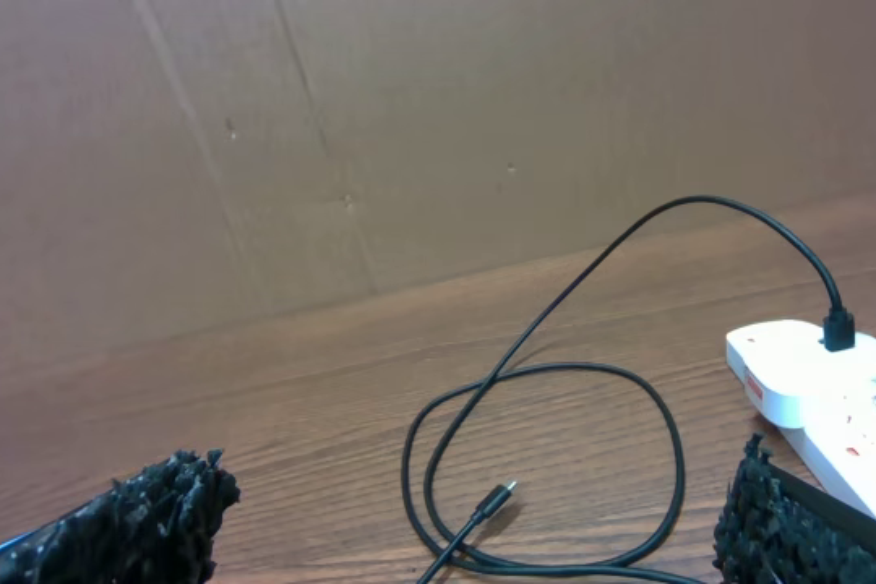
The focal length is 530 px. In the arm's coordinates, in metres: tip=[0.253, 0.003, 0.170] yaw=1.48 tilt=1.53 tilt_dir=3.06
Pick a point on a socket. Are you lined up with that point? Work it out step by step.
Socket: pixel (841, 404)
Where the gripper would land if lowered vertically: below the picture
Error right in the picture ~ 0.161 m
Error up in the picture ~ 0.151 m
Picture right, in the arm's axes = (cos(yaw), sin(yaw)) = (cos(1.48), sin(1.48)) = (0.091, 0.996)
Picture up, in the arm's axes = (-sin(yaw), cos(yaw)) = (-0.996, 0.091)
Move = error right * picture right + error up * picture up = 0.161 * (0.091, 0.996) + 0.151 * (-0.996, 0.091) = (-0.136, 0.174) m
New position = tip + move = (0.253, 0.003) + (-0.136, 0.174) = (0.117, 0.177) m
Length of the move = sqrt((-0.136)**2 + 0.174**2) = 0.221 m
Lined up (within 0.02 m)? 0.221 >= 0.02, so no
